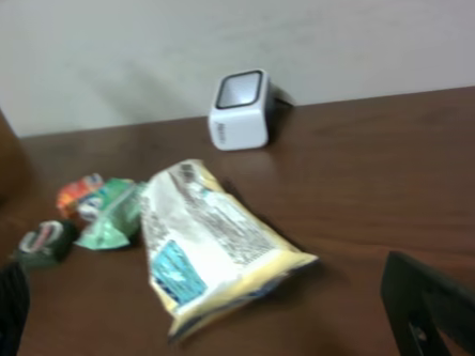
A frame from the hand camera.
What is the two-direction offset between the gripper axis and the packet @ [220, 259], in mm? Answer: To line the gripper up with the packet @ [220, 259] in its own frame, it should move 17 mm right and 111 mm down.
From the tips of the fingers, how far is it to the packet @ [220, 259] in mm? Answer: The packet @ [220, 259] is located 183 mm from the end effector's fingertips.
